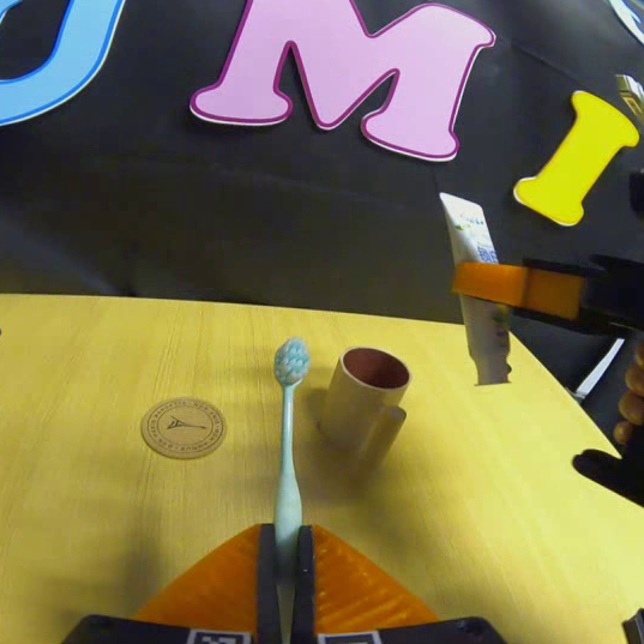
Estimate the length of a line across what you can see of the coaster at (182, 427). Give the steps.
Physical size ≈ 9.2 cm
Edges: (140, 428), (226, 428)
Apparent size = 226 - 140 = 86 px
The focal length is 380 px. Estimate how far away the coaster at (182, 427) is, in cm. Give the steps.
Distance = focal length * physical size / apparent size = 380 * 9.2 / 86 = 40.7 cm
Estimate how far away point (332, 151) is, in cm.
43.1
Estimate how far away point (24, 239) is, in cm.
44.9
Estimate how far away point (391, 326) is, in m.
0.68
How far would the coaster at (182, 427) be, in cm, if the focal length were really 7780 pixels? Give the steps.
Distance = focal length * physical size / apparent size = 7780 * 9.2 / 86 = 832.3 cm
